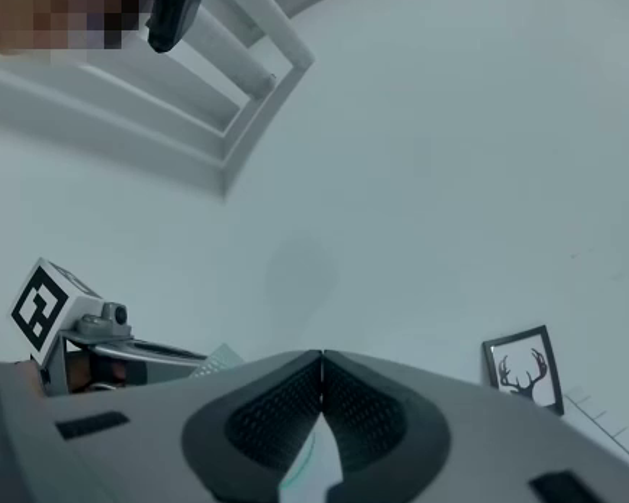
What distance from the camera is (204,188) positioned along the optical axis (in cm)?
78.7

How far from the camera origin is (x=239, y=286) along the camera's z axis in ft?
2.473

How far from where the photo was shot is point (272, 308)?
67.5 centimetres

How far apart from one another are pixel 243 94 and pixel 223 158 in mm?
340

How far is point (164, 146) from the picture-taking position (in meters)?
0.659

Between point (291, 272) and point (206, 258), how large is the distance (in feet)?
1.066

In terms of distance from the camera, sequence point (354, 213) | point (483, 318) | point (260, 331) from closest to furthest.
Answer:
point (483, 318), point (354, 213), point (260, 331)

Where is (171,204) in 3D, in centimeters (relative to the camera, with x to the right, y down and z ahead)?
(-48.4, -15.6, 65.6)

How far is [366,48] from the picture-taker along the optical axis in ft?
1.936

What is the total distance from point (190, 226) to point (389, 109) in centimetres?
74.6

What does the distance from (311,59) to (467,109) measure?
61.5 cm

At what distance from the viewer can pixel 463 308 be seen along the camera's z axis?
427mm

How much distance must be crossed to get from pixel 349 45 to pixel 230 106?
22.48 inches

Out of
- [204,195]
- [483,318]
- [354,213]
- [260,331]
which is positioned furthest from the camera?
[204,195]

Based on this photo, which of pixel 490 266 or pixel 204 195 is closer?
pixel 490 266

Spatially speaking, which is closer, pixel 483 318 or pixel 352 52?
pixel 483 318

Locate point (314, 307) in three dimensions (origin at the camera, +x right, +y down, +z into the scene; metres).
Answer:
(0.000, 0.157, 0.606)

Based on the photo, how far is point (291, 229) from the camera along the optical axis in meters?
0.666

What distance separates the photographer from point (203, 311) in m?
0.666

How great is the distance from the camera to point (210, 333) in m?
0.666

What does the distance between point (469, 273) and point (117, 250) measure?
88.6 cm

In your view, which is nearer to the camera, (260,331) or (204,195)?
(260,331)

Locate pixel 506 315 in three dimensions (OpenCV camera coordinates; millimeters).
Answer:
(422, 146, 377)
